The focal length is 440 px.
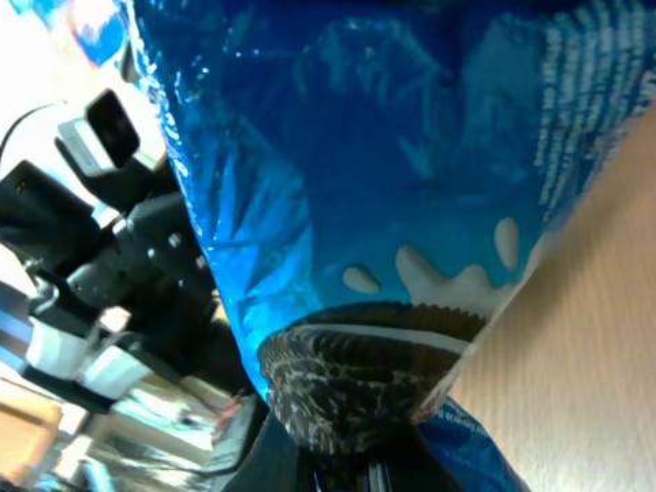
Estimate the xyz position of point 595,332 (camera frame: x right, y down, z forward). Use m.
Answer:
(0.123, 0.040, 0.203)

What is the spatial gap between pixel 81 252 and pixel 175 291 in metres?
0.097

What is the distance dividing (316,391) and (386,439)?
1.3 centimetres

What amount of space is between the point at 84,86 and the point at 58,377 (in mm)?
694

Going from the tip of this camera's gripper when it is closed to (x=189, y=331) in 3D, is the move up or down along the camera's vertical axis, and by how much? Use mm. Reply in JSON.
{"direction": "down", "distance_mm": 45}

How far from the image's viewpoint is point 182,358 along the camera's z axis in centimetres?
40.7

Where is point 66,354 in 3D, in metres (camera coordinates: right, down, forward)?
(-0.257, 0.107, 0.432)

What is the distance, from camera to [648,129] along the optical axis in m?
0.240

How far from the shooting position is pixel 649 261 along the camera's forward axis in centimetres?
19.9

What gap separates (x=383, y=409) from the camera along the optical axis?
0.215 feet

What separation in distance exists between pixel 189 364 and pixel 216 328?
0.042 metres

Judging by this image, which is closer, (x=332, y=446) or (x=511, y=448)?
(x=332, y=446)

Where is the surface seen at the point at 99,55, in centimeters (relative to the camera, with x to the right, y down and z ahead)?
(-45.5, -37.9, 87.1)

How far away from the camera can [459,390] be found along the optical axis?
0.251m

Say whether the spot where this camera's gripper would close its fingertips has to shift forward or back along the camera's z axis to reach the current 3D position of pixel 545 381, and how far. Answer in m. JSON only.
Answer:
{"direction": "forward", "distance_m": 0.115}

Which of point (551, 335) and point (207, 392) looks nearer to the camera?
point (551, 335)

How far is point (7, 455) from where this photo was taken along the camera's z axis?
2438 mm

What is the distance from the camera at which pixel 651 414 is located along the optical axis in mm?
167

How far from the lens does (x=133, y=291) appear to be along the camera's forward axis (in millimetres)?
384

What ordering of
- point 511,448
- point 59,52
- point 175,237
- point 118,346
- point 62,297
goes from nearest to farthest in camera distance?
point 511,448
point 175,237
point 62,297
point 118,346
point 59,52

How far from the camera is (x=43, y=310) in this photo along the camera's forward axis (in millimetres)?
364

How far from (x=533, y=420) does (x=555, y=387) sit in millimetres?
18

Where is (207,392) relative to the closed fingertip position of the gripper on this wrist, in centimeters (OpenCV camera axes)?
(-11.8, 11.0, 34.1)

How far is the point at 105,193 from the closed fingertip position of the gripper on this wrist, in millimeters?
252

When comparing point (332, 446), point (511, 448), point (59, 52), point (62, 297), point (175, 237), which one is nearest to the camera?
point (332, 446)

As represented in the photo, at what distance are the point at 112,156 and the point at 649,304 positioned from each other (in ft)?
0.974
